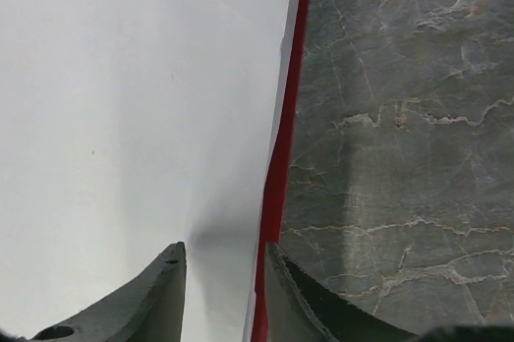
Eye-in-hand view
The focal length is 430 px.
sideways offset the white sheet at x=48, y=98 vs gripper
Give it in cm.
I'd say 7.0 cm left.

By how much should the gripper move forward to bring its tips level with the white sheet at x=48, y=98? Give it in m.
0.057 m.

